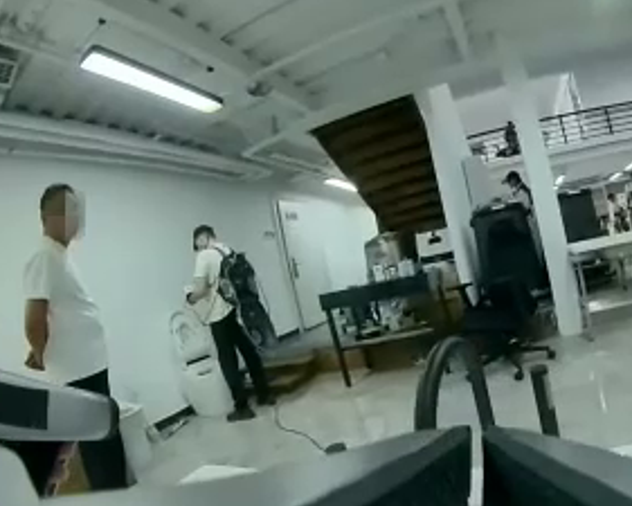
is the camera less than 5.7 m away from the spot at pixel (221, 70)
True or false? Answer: True.
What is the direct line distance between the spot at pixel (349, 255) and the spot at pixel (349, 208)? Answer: Roughly 0.9 m.
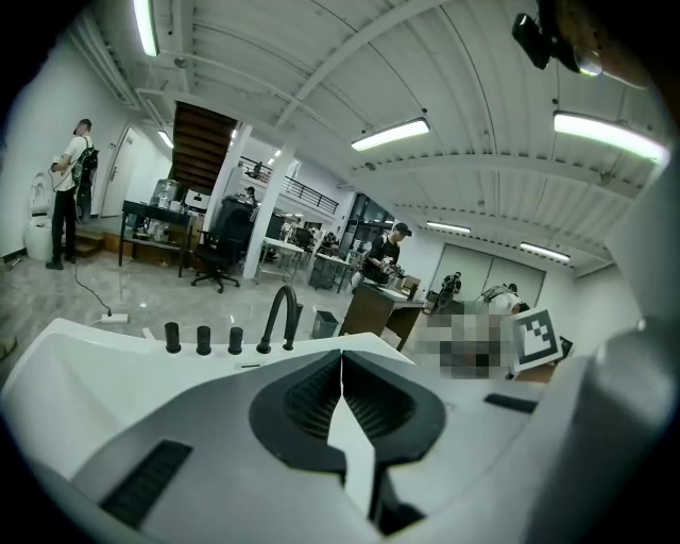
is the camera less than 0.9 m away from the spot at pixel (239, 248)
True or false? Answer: False.
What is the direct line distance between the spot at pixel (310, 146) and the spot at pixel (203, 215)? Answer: Roughly 2.6 m.
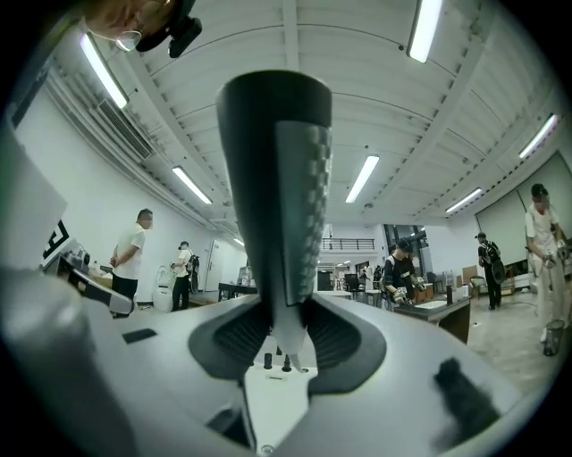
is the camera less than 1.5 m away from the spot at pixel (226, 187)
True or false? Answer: False.
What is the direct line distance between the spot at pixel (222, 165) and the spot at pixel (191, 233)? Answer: Roughly 2.9 m.
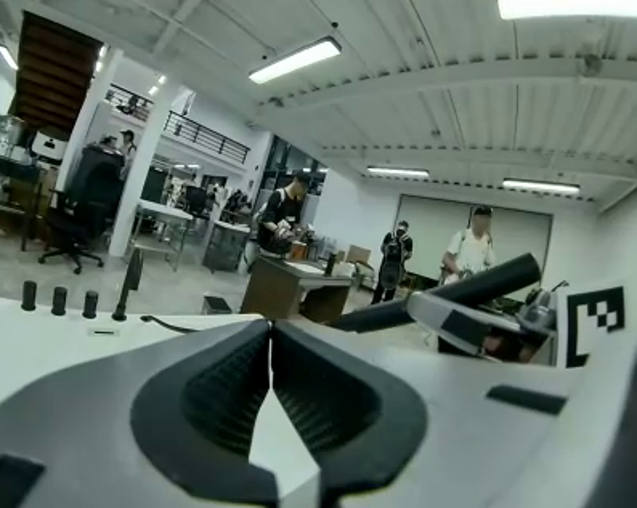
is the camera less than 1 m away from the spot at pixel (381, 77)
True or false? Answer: False.
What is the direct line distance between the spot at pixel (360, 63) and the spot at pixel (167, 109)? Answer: Roughly 2.6 m.
